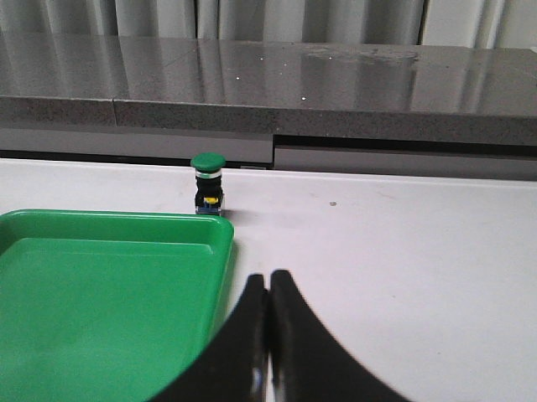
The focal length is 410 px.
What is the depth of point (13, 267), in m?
0.40
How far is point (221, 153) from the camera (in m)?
0.61
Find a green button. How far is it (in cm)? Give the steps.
Pixel: (207, 162)
Endpoints: (190, 162), (225, 162)
Size in pixels = 225 - 190 = 35 px
Real size ≈ 3.7 cm
Distance = focal length · real size / size in pixels = 410 · 3.7 / 35 = 43.3 cm
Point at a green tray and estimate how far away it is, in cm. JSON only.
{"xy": [111, 293], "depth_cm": 37.4}
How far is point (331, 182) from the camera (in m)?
0.58
